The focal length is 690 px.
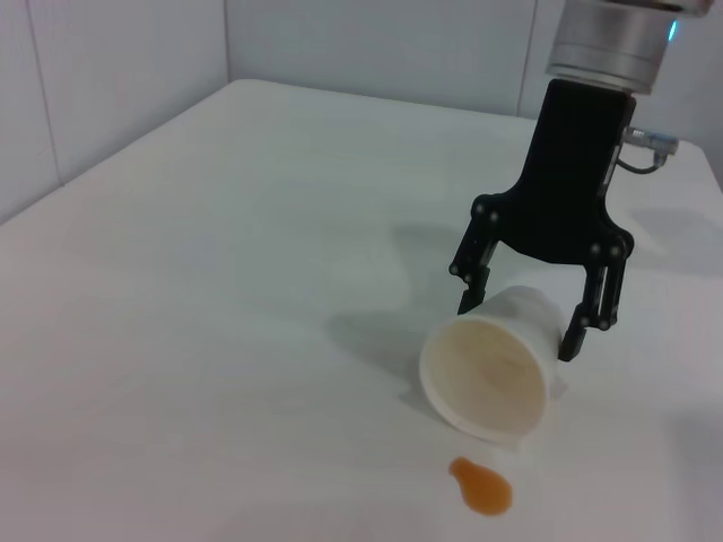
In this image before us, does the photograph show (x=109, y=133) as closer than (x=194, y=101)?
Yes

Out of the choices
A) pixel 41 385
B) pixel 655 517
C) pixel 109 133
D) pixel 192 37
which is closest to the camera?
pixel 655 517

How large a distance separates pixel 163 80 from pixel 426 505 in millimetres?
588

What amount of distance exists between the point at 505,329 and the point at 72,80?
0.453 m

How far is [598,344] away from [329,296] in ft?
0.614

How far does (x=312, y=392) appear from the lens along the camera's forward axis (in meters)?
0.406

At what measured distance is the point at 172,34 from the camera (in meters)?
0.766

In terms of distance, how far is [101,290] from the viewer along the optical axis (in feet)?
1.574

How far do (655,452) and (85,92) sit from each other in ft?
1.798

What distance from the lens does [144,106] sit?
0.733m

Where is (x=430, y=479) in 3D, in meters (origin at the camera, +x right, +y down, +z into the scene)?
(0.040, 0.106, 0.356)

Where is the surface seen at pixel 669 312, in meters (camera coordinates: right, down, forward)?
(0.231, 0.028, 0.509)

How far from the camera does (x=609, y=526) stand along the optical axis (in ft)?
1.114

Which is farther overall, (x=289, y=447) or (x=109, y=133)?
(x=109, y=133)

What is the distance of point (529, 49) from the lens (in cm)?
81.9

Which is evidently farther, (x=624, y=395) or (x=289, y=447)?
(x=624, y=395)

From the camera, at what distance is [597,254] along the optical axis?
375 millimetres

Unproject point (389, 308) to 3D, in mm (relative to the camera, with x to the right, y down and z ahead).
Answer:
(25, 25, 487)

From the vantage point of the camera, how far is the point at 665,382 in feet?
1.440

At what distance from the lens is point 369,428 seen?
0.385 m

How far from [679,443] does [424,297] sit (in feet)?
0.619

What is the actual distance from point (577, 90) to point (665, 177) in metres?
0.429

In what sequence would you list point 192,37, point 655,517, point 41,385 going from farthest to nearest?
point 192,37, point 41,385, point 655,517
